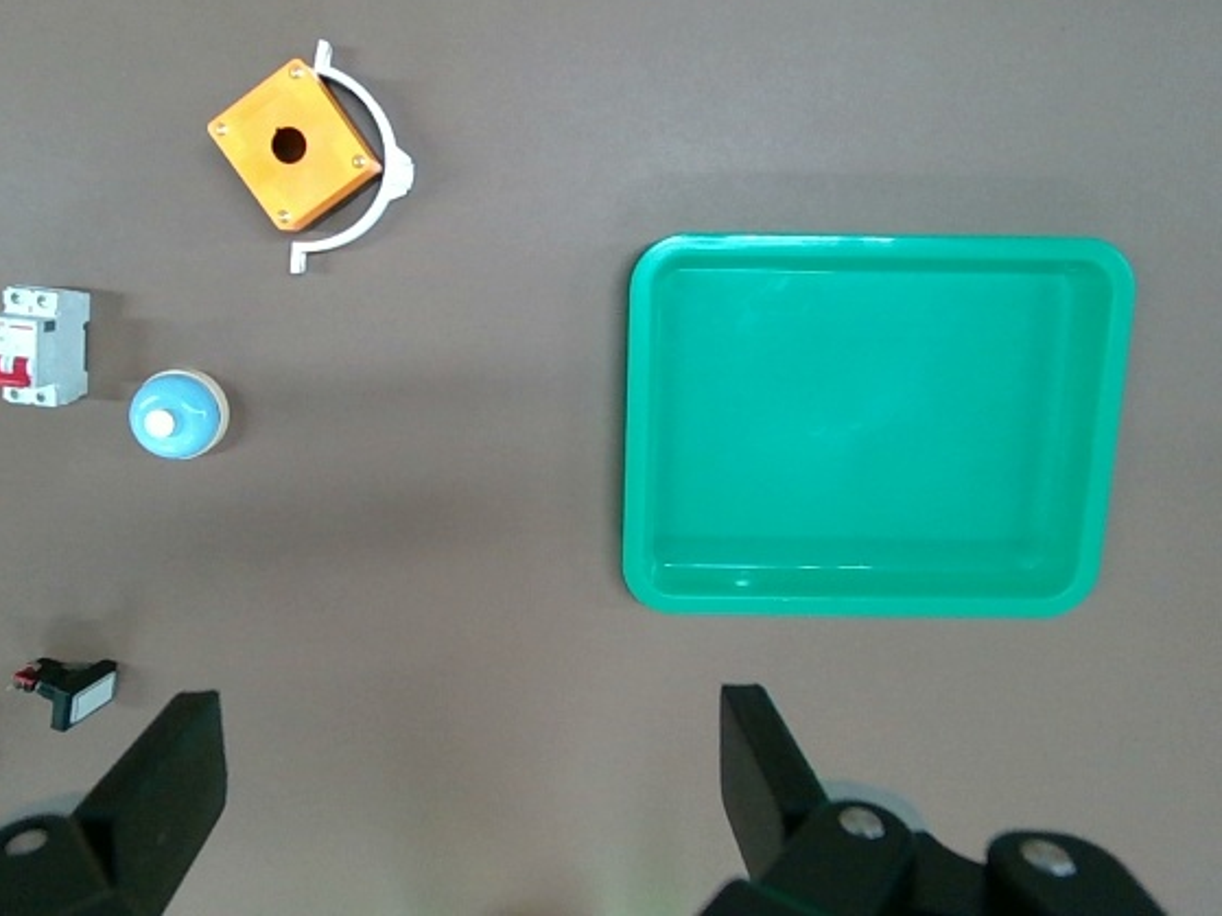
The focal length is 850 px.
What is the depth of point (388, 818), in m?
0.660
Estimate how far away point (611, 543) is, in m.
0.618
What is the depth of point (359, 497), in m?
0.616
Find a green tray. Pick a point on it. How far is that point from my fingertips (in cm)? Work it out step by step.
Where the fingertips would meet: pixel (471, 702), depth ≈ 16.4 cm
Green tray: pixel (643, 269), depth ≈ 55.8 cm
Forward = object depth − fingertip depth = 55.8 − 16.4 = 39.4 cm
Right of the fingertips ≈ 8.7 cm
Down from the fingertips ≈ -14.2 cm
Straight-line distance = √(forward² + right² + down²) = √(39.4² + 8.7² + (-14.2)²) = 42.8 cm
